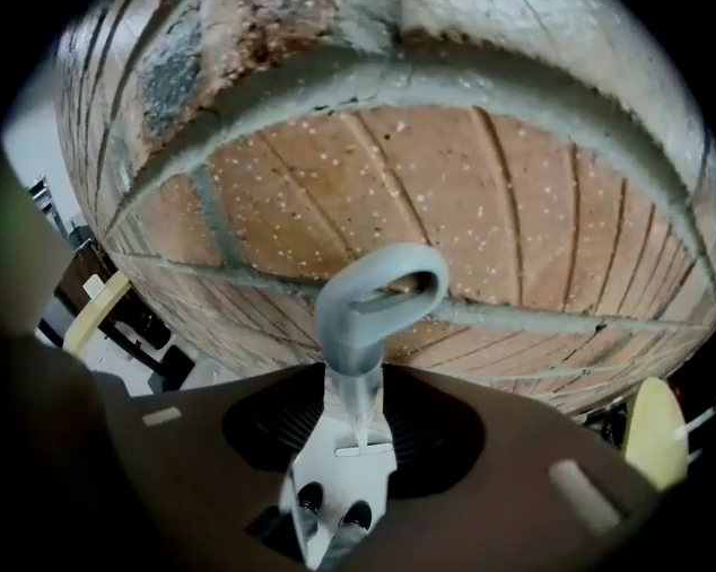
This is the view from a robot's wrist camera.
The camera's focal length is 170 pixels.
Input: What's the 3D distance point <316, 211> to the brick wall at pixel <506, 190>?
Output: About 4.4 cm, straight-line.
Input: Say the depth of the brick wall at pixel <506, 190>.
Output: Depth: 2.6 cm.
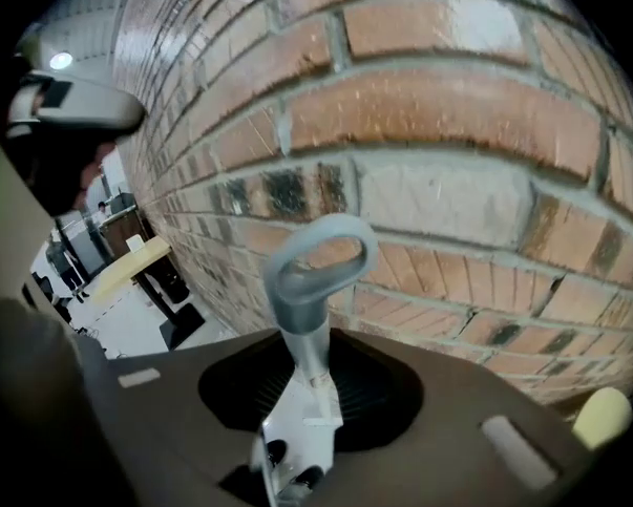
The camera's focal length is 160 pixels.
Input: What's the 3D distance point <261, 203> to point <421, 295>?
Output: About 18.8 cm, straight-line.
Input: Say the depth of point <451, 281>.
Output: Depth: 10.5 cm.
